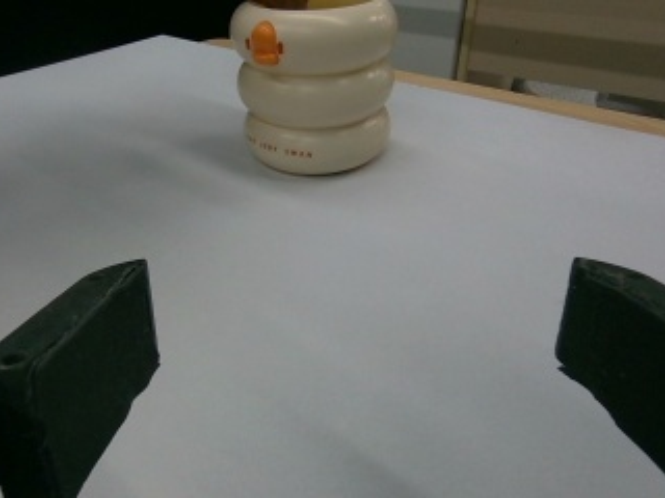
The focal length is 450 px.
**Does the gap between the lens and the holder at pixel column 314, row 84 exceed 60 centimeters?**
no

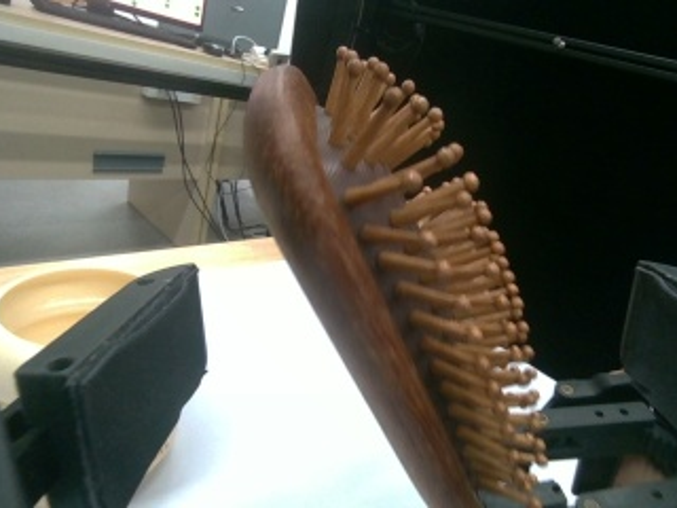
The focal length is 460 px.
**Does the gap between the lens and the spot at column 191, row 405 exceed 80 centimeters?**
no

